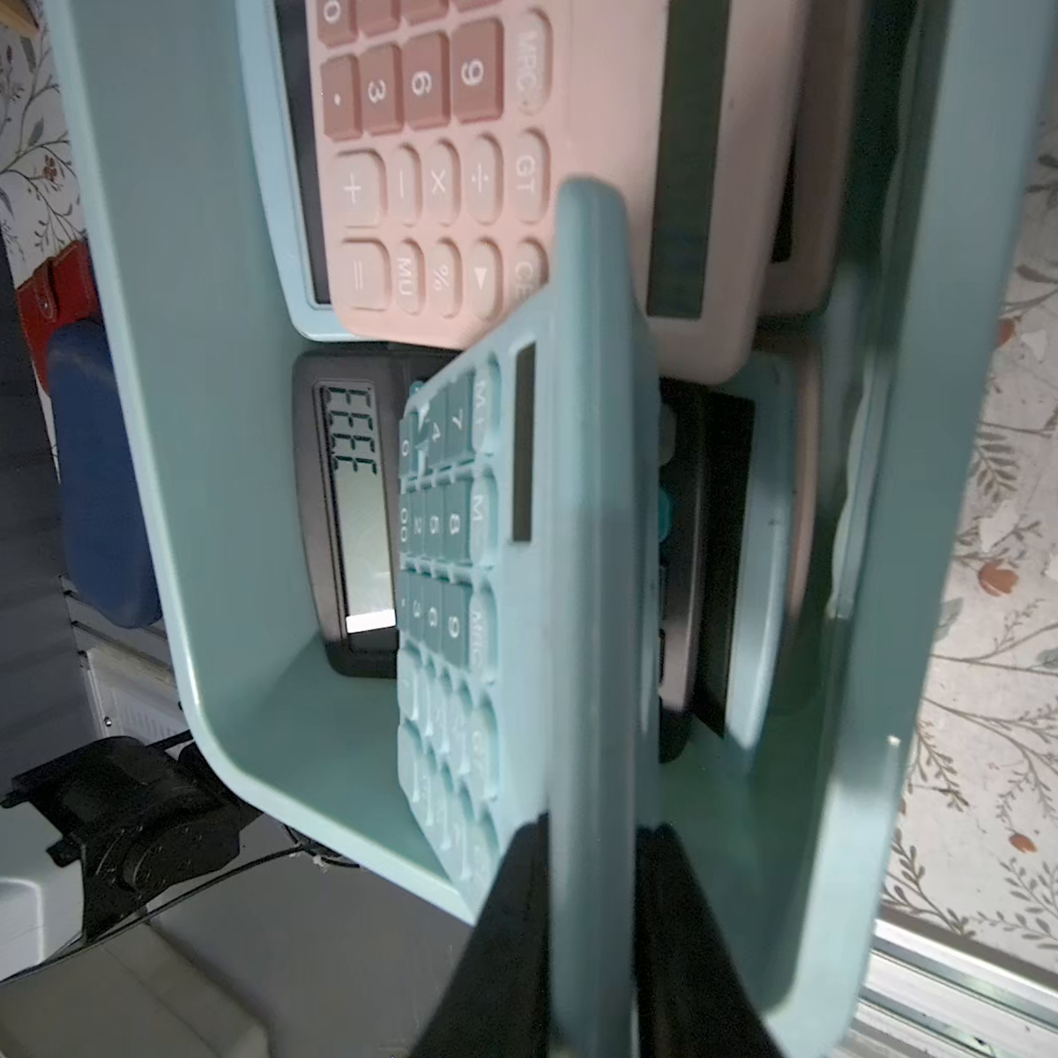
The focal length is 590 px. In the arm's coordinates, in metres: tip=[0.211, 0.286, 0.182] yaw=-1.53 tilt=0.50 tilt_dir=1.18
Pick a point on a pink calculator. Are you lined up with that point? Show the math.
Pink calculator: at (473, 100)
Spot straight below the gripper: (740, 638)
Gap right in the picture ≈ -0.066 m
Gap up in the picture ≈ 0.126 m
Picture right, in the arm's axes = (cos(yaw), sin(yaw)) = (cos(-1.53), sin(-1.53)) = (0.041, -0.999)
Picture up, in the arm's axes = (-sin(yaw), cos(yaw)) = (0.999, 0.041)
Move = gap right · picture right + gap up · picture up = -0.066 · (0.041, -0.999) + 0.126 · (0.999, 0.041) = (0.123, 0.071) m
Goal = tip + move = (0.211, 0.286) + (0.123, 0.071) = (0.334, 0.357) m
Distance to move = √(0.123² + 0.071²) = 0.142 m
Lined up (within 0.02 m)? 0.142 ≥ 0.02, so no
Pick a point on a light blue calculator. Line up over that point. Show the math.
Light blue calculator: at (490, 431)
Spot straight below the gripper: (740, 638)
Gap right in the picture ≈ -0.043 m
Gap up in the picture ≈ 0.058 m
Picture right, in the arm's axes = (cos(yaw), sin(yaw)) = (cos(-1.53), sin(-1.53)) = (0.041, -0.999)
Picture up, in the arm's axes = (-sin(yaw), cos(yaw)) = (0.999, 0.041)
Move = gap right · picture right + gap up · picture up = -0.043 · (0.041, -0.999) + 0.058 · (0.999, 0.041) = (0.056, 0.045) m
Goal = tip + move = (0.211, 0.286) + (0.056, 0.045) = (0.267, 0.331) m
Distance to move = √(0.056² + 0.045²) = 0.072 m
Lined up to begin with (within 0.02 m)? 0.072 ≥ 0.02, so no
